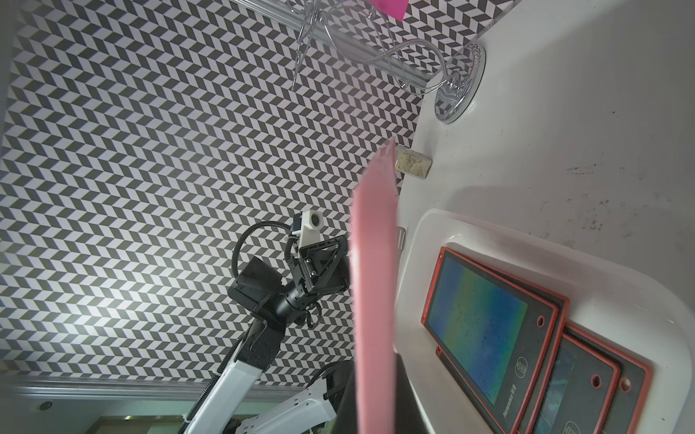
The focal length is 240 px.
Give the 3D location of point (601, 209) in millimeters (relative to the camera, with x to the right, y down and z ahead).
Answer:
(239, -11, 236)

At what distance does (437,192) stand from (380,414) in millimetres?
474

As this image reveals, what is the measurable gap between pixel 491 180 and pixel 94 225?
2.934ft

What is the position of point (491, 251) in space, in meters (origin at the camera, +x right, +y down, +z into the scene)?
(0.193, 0.040, 0.345)

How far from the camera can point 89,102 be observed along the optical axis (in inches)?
22.57

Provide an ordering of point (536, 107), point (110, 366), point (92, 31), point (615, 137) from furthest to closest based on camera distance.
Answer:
point (110, 366)
point (92, 31)
point (536, 107)
point (615, 137)

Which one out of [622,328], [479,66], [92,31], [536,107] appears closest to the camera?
[622,328]

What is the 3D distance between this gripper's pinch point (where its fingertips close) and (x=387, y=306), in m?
0.048

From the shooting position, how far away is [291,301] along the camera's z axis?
407mm

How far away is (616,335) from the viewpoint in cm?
20.0

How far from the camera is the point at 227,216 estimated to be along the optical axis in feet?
2.257

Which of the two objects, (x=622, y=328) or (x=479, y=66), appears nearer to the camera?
(x=622, y=328)

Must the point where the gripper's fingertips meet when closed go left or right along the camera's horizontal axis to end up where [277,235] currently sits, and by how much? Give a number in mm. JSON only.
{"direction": "left", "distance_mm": 226}

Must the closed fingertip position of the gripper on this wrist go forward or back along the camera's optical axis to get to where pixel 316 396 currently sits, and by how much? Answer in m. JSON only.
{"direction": "back", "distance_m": 0.028}

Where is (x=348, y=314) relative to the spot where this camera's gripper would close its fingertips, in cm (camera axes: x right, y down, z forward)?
(-2.2, 24.0, 72.3)

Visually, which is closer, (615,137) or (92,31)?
(615,137)

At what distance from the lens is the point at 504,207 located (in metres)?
0.338

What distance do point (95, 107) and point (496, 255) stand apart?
89.8 centimetres

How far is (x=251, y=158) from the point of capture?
68.4cm

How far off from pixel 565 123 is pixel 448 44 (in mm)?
391

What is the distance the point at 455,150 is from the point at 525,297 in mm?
285

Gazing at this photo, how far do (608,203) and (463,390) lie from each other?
275 mm

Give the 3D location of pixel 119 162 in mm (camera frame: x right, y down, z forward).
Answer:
(-586, -139, 604)

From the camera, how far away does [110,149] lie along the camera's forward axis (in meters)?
0.596

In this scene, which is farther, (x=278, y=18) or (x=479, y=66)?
(x=278, y=18)

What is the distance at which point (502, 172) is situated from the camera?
35.2 centimetres

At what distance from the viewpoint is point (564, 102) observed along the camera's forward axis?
290mm
